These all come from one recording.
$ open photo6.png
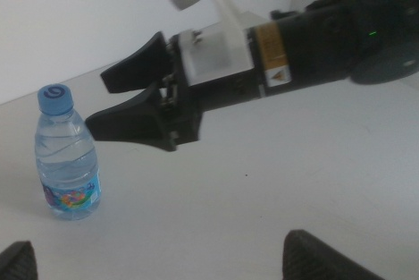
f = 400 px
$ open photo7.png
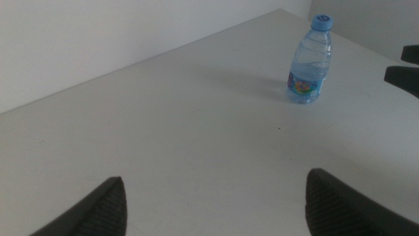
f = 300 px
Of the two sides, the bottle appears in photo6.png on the left.
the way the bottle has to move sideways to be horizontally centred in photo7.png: left.
